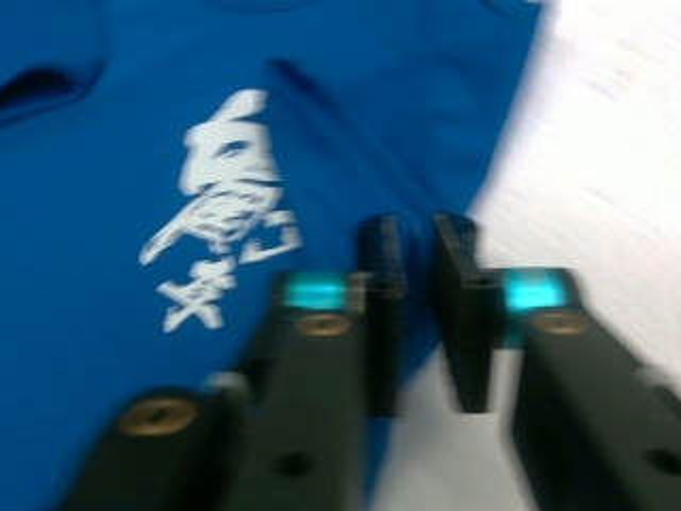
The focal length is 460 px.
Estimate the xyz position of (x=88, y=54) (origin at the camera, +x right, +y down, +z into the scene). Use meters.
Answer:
(-0.109, -0.087, 0.205)

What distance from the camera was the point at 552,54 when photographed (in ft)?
0.506

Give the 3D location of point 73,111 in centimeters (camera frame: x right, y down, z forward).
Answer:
(-10.9, -5.9, 19.4)

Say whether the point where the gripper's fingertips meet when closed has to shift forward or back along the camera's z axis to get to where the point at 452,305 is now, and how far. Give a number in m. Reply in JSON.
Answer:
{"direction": "back", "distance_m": 0.024}

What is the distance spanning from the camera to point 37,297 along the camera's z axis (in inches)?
6.13

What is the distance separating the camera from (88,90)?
0.197 metres

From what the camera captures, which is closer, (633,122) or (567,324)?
(567,324)

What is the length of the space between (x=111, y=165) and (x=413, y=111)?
114 millimetres

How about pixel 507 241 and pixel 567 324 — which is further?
pixel 507 241

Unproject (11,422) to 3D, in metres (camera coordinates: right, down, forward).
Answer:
(-0.092, 0.047, 0.133)

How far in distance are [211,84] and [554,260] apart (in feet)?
0.462

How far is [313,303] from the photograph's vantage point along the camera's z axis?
0.083 m

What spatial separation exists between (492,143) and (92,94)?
163mm

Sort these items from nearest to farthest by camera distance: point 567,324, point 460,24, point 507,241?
1. point 567,324
2. point 507,241
3. point 460,24

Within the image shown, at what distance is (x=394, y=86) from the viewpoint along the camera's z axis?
157 millimetres

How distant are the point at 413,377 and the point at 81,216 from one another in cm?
13.2

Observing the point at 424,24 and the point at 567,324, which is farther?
the point at 424,24

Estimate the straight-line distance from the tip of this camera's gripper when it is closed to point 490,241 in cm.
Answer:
3.6

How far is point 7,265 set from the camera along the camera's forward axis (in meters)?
0.167

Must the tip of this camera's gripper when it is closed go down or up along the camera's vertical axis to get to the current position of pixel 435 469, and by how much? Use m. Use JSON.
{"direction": "down", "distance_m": 0.044}

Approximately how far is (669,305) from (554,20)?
108 millimetres

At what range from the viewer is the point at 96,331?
0.465 feet

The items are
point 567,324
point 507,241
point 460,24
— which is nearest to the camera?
point 567,324

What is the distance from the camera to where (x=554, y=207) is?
0.431 feet

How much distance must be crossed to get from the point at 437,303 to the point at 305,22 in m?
0.136

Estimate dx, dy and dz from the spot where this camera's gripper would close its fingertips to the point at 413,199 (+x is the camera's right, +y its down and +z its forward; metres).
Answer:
(0.006, -0.024, 0.018)

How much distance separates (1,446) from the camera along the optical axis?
13.0 cm
